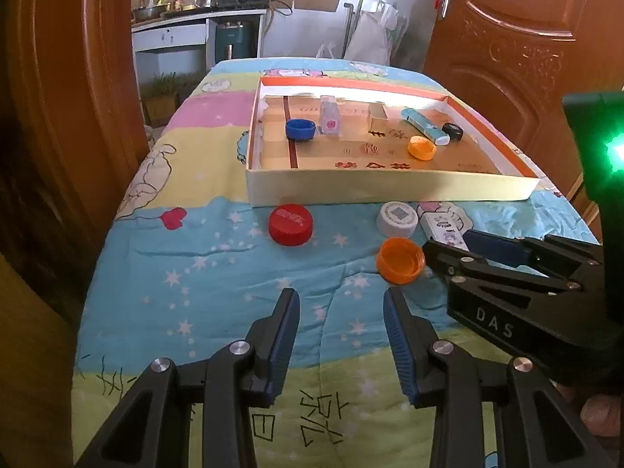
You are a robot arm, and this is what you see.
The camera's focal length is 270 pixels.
To put the red cap at x=290, y=221 on the opposite side of the orange cap at x=399, y=260 in the camera's view, should it be moved right or left?
Answer:
Right.
Which side of the red cap at x=290, y=221, right or left in the image, would need padding to protect it from a sideways knock against the orange cap at x=399, y=260?
Answer:
Right.
